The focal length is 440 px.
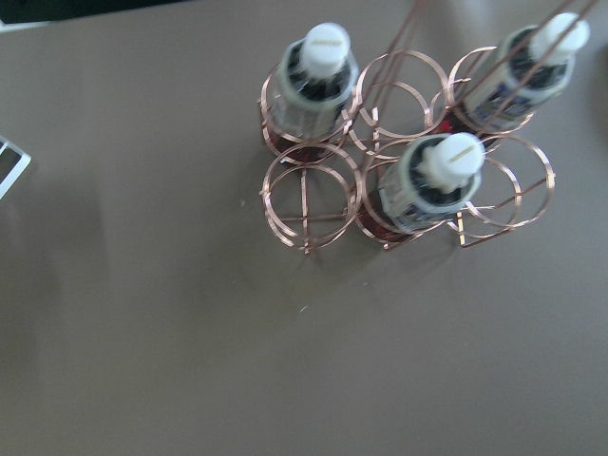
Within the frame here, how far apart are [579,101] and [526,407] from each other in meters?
0.370

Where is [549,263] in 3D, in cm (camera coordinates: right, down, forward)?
(27.9, 3.8, 50.2)

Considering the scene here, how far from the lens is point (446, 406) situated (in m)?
0.467

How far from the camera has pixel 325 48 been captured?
29.4 centimetres

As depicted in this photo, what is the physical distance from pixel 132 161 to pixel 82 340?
0.201 metres

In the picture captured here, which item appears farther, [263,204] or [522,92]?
[263,204]

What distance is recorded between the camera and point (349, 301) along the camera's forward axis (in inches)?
18.99

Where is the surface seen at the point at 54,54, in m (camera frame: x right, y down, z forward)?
(-0.294, -0.207, 0.518)

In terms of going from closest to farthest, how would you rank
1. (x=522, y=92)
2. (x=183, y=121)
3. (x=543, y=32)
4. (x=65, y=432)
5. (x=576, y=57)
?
(x=543, y=32) < (x=522, y=92) < (x=65, y=432) < (x=183, y=121) < (x=576, y=57)

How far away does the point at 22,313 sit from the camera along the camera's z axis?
1.519 ft

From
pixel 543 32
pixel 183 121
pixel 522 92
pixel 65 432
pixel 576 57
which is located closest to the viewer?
pixel 543 32

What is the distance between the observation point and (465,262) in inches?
19.57

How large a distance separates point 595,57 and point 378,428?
0.523 meters

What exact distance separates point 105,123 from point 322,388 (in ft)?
1.250

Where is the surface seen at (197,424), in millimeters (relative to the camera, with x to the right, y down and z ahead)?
(-110, 198, 451)

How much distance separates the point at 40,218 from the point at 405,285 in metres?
0.407

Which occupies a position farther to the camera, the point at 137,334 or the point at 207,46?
the point at 207,46

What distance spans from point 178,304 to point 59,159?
0.214 metres

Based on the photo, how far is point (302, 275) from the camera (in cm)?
48.5

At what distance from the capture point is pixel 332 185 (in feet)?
1.658

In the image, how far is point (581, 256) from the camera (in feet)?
1.657

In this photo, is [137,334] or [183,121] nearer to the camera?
[137,334]

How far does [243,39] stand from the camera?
53.3 centimetres
